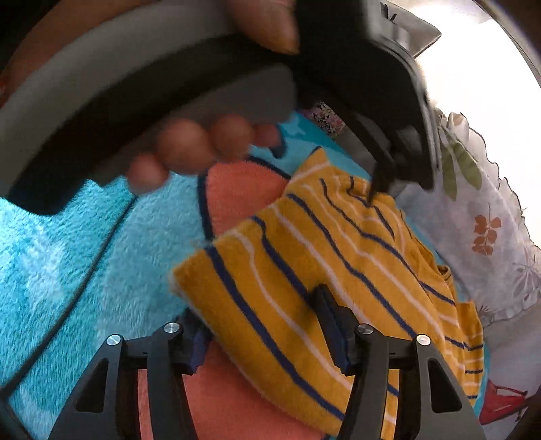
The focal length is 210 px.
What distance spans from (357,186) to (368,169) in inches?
7.67

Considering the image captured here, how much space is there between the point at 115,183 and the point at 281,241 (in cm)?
13.4

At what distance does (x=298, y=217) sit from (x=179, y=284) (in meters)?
0.082

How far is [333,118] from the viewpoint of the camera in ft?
0.941

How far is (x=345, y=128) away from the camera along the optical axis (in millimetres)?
314

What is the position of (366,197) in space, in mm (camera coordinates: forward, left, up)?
(183, -95, 33)

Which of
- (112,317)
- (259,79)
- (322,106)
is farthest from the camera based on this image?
(322,106)

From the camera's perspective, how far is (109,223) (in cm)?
11.2

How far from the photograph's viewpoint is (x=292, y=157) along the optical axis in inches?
9.19

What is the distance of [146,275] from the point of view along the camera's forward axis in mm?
109

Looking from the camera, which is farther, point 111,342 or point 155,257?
point 155,257

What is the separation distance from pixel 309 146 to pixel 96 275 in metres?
0.278

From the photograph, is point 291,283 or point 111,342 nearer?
point 111,342

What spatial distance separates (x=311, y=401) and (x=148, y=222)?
15.0 centimetres

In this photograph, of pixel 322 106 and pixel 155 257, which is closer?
pixel 155 257

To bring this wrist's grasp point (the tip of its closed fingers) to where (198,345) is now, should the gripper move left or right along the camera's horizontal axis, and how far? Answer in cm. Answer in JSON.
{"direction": "left", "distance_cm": 3.1}

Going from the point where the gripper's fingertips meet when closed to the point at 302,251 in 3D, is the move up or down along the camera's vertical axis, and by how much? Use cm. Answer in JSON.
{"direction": "up", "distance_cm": 2.5}

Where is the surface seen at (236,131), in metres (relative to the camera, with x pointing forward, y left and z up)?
(0.060, 0.010, 0.032)

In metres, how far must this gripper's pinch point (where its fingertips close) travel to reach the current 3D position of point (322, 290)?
0.036

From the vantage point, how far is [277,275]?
0.110 m

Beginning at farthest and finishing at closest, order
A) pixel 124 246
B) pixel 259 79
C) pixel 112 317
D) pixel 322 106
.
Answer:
pixel 322 106
pixel 124 246
pixel 112 317
pixel 259 79

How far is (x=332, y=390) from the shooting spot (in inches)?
3.49

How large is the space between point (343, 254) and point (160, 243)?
12.0 cm

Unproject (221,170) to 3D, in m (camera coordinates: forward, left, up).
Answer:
(0.179, 0.042, 0.056)

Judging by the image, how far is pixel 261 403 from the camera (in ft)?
0.307

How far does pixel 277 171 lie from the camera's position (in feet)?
0.680

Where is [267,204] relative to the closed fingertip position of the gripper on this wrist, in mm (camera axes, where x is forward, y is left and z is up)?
(48, 1, 60)
